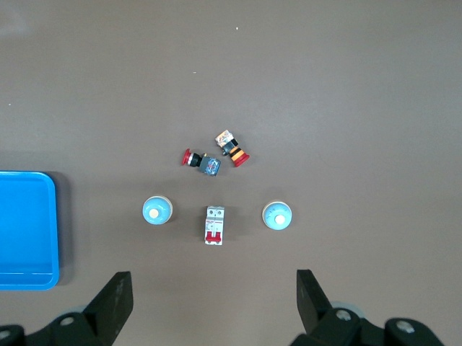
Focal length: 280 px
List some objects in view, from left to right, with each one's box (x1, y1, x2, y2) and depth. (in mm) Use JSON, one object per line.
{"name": "blue plastic tray", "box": [0, 171, 59, 290], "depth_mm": 630}
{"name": "blue round button", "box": [142, 195, 173, 225], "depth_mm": 579}
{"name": "white circuit breaker", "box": [205, 206, 225, 245], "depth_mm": 566}
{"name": "blue round button", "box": [262, 201, 292, 231], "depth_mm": 589}

